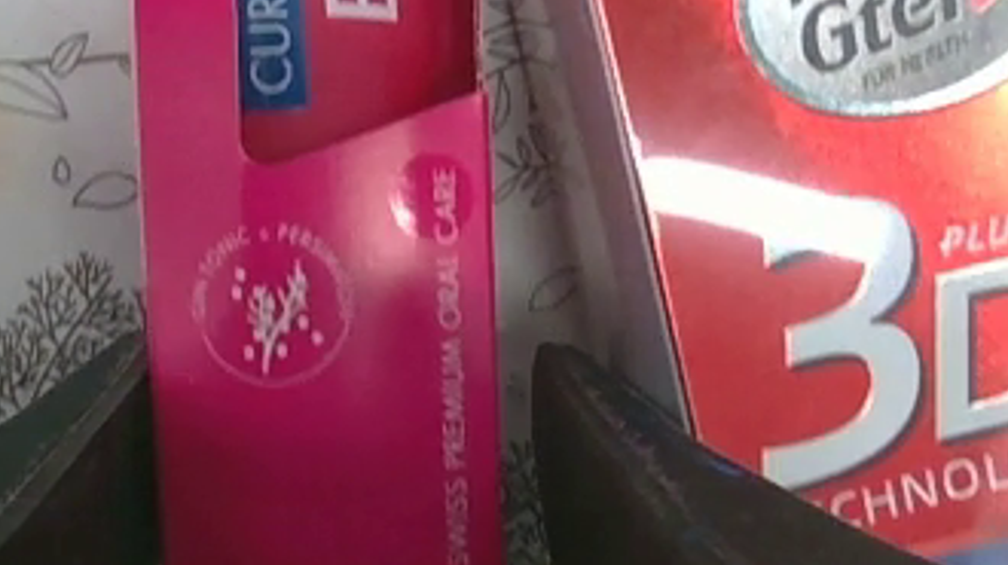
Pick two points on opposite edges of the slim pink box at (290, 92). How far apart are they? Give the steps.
Physical size ≈ 3.8 cm
Edge pixels: (140, 100), (475, 84)
Apparent size = √((475 - 140)² + (100 - 84)²) = 335 px
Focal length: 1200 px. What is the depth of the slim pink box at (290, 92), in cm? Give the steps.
Distance = focal length × physical size / apparent size = 1200 × 3.8 / 335 = 13.6 cm
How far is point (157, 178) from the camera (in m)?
0.124
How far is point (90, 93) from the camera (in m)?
0.156
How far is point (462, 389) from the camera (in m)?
0.127
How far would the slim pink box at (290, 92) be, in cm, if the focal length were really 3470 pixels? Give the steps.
Distance = focal length × physical size / apparent size = 3470 × 3.8 / 335 = 39.4 cm
